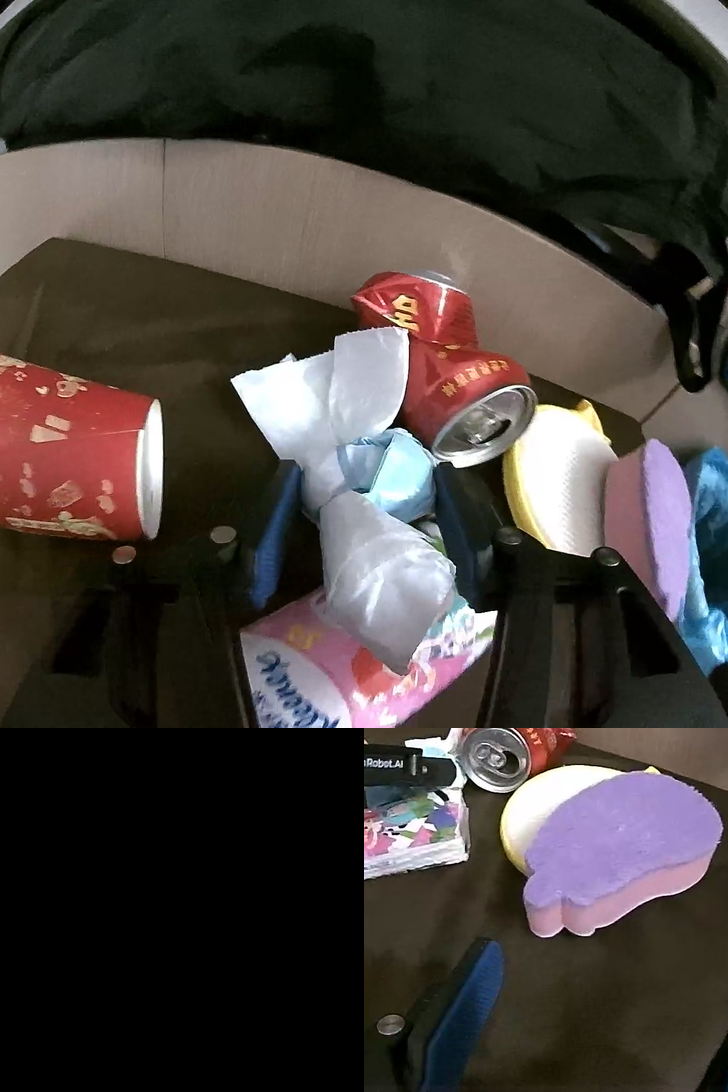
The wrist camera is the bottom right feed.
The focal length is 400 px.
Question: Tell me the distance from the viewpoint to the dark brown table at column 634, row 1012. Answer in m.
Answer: 0.176 metres

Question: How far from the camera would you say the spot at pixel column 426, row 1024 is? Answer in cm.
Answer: 8.4 centimetres

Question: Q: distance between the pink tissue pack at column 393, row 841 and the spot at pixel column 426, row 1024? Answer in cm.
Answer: 16.9 centimetres

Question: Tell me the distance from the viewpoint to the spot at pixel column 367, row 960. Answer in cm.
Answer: 20.6 centimetres

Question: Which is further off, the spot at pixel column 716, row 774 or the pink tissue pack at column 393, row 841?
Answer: The spot at pixel column 716, row 774

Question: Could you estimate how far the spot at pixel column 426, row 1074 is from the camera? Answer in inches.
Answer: 2.9 inches

